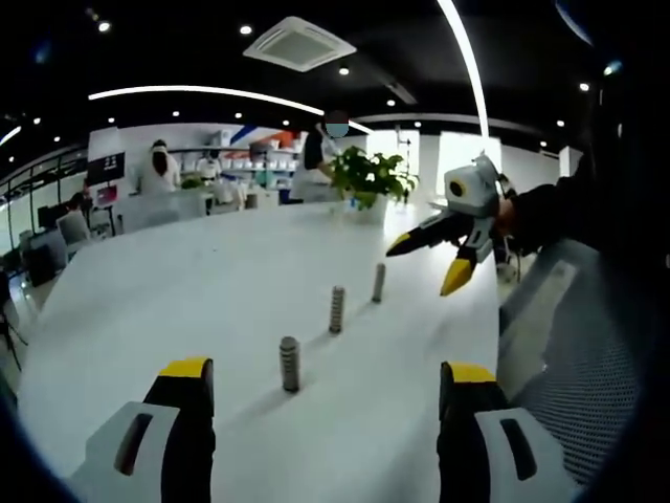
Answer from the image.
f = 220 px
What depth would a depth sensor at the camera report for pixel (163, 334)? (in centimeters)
20.4 cm
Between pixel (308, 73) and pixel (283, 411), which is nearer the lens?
Pixel (283, 411)
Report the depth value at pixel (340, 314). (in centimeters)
24.6 cm
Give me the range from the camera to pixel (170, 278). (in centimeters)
34.8 cm
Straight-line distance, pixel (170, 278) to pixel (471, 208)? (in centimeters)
52.7 cm
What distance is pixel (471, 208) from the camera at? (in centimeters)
25.5 cm
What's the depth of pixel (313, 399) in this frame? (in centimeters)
16.0 cm
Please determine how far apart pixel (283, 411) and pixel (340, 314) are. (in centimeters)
12.7 cm
